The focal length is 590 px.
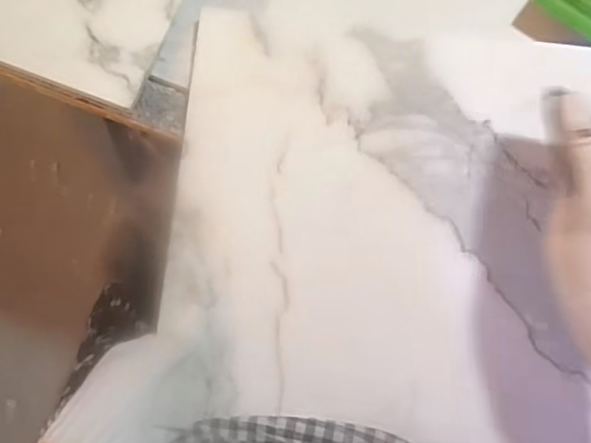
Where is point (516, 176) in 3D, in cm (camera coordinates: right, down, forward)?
(15.4, -3.5, 44.2)

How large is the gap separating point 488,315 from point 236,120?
223 millimetres

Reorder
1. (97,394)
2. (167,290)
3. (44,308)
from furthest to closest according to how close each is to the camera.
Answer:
(44,308), (167,290), (97,394)

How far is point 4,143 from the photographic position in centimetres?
113.9

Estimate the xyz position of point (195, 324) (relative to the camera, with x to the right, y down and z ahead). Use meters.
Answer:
(-0.071, 0.069, 0.415)

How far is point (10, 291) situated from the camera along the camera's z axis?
1099 mm

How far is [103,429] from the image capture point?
14.35 inches

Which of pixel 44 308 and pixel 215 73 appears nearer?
pixel 215 73

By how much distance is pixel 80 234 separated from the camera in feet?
3.806

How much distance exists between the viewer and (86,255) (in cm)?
115.6

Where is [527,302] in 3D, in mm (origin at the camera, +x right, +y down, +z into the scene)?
(158, 52, 447)

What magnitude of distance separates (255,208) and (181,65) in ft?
0.412

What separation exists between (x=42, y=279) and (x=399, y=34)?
92.0cm

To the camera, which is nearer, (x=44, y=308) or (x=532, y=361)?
(x=532, y=361)

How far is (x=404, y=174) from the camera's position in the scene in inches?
17.35

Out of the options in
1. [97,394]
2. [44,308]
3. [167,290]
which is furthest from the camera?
[44,308]

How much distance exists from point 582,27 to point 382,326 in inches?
10.40

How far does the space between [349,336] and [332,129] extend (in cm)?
14.8

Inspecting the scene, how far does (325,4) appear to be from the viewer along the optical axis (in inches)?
17.57

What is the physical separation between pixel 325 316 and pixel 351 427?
0.236 ft

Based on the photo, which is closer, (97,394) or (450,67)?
(97,394)

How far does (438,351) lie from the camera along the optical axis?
1.457 ft

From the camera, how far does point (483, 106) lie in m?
0.447
